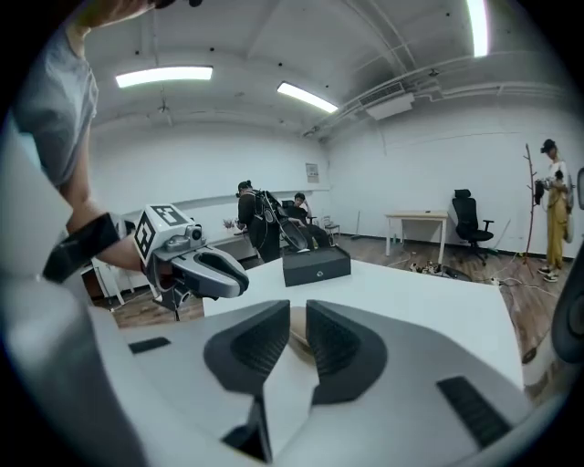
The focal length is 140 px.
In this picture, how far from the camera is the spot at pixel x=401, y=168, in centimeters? About 248.1 centimeters.
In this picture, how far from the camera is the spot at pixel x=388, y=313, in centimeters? About 28.4 centimeters.
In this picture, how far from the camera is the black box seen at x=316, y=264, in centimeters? About 46.9 centimeters.
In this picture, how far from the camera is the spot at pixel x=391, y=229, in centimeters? About 301.2 centimeters.
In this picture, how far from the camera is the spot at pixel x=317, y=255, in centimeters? About 54.9 centimeters.
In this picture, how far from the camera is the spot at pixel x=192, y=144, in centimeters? About 202.3 centimeters.
